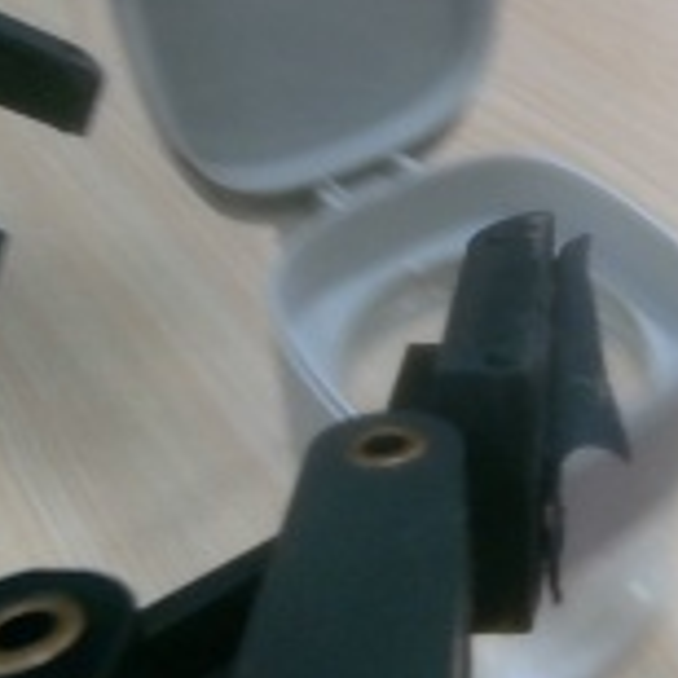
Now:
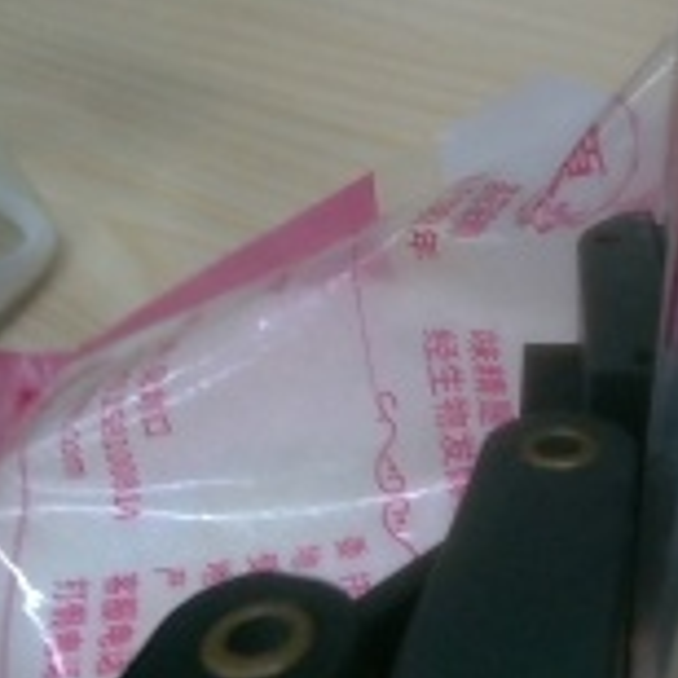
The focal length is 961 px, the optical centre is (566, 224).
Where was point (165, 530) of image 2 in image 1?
out of view
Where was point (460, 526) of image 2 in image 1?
on the gripper
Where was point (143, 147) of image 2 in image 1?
out of view
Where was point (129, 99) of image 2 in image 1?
out of view
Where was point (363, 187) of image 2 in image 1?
out of view
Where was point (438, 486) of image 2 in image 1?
out of view
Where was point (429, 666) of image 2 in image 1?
on the gripper
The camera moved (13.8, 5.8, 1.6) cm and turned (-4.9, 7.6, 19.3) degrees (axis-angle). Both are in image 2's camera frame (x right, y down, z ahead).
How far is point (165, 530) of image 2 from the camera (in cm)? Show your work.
Match in image 1: out of view, so can't triangulate
Depth ≈ 15.6 cm
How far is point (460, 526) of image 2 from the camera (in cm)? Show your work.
Match in image 1: it moves with the camera, so can't triangulate
Depth ≈ 6.3 cm
